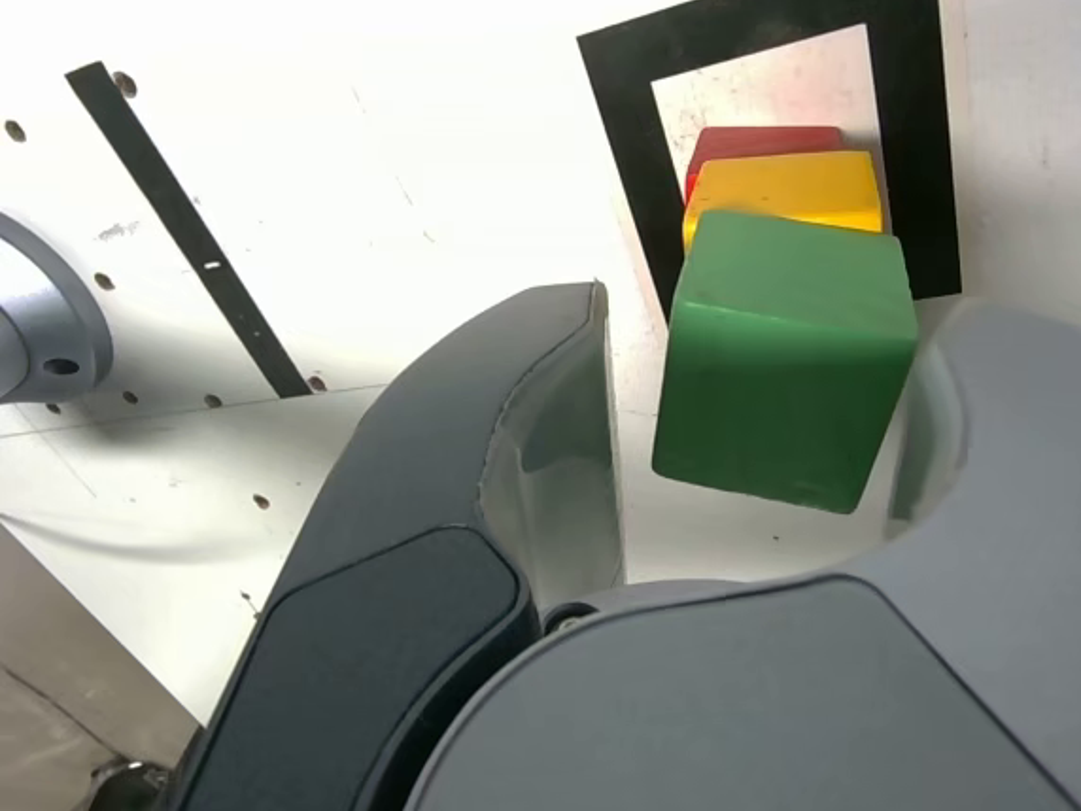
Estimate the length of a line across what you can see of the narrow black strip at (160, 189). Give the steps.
Physical size ≈ 14.9 cm
Endpoints: (83, 69), (294, 396)
Size in pixels = √((294 - 83)² + (396 - 69)²) = 389 px
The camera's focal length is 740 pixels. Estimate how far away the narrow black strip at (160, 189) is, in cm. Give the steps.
Depth = focal length · physical size / size in pixels = 740 · 14.9 / 389 = 28.3 cm
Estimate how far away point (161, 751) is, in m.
2.599
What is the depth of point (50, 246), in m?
0.318
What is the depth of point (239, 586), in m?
0.444
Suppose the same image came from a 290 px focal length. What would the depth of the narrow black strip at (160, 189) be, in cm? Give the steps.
Depth = focal length · physical size / size in pixels = 290 · 14.9 / 389 = 11.1 cm
